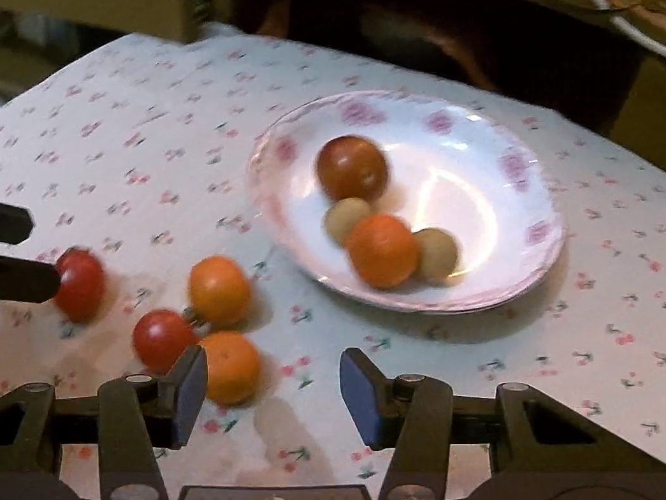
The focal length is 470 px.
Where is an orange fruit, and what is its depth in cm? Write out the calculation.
Position in the image: (381, 247)
Edges: (364, 218), (401, 282)
Apparent span = sqrt((401 - 364)^2 + (282 - 218)^2) = 74 px
Physical span: about 3.5 cm
Depth = focal length * physical span / apparent span = 470 * 3.5 / 74 = 22.2 cm
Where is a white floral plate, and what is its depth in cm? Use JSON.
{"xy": [463, 175], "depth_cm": 29.1}
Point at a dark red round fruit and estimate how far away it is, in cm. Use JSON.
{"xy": [83, 279], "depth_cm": 21.8}
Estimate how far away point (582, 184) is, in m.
0.299
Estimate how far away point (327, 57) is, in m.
0.419
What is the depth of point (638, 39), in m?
0.259
